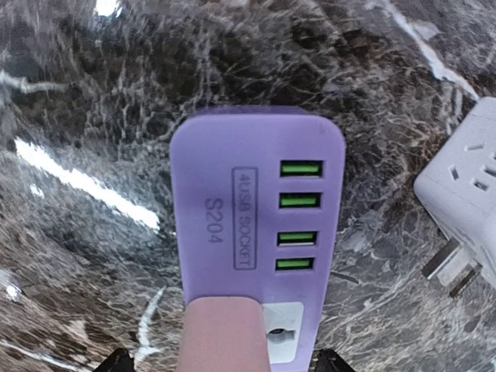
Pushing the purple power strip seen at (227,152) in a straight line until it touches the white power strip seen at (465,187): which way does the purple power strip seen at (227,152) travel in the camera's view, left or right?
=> right
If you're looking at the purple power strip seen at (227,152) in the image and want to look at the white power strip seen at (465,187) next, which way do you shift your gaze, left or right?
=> right
